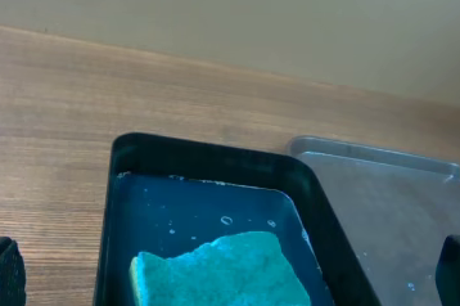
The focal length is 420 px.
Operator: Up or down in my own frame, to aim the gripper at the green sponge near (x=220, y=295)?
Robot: down
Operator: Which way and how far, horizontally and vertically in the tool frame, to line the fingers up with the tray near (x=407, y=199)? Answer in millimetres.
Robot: right 201 millimetres, down 226 millimetres
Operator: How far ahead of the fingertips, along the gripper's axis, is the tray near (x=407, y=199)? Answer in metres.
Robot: approx. 0.310 metres
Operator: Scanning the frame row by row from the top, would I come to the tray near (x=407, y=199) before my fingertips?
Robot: yes
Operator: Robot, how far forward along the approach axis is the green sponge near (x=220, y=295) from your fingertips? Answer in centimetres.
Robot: approx. 10.9 centimetres
